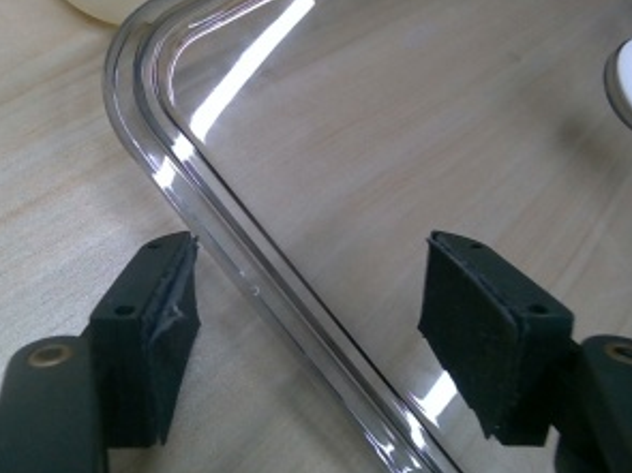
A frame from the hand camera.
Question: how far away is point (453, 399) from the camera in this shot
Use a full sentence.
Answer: In this image, the depth of point (453, 399) is roughly 0.125 m.

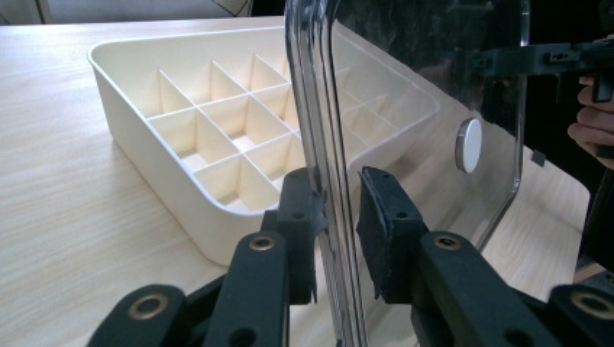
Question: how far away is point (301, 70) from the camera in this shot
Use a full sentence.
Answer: In this image, the depth of point (301, 70) is roughly 0.080 m.

